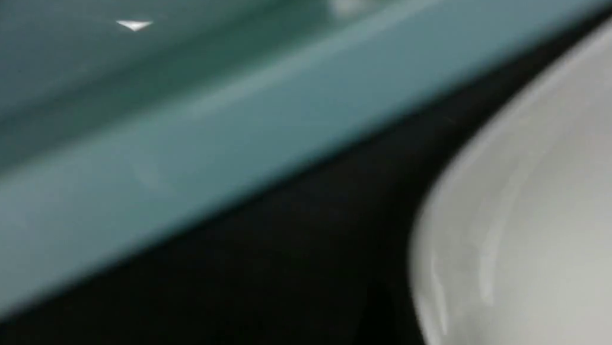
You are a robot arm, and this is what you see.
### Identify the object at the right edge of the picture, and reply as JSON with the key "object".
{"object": "smooth white rounded item, possibly a plate or bowl"}

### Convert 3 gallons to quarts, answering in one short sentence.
3 gallons is 12 quarts.

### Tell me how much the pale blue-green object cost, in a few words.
Can't tell from the photo.

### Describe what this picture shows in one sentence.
A blurry close-up shows the curved edge of a smooth white object, possibly a plate or bowl, on a dark surface beside a pale blue-green object with a straight rim.

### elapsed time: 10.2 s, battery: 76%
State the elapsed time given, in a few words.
10.2 s

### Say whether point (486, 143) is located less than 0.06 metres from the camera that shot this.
no

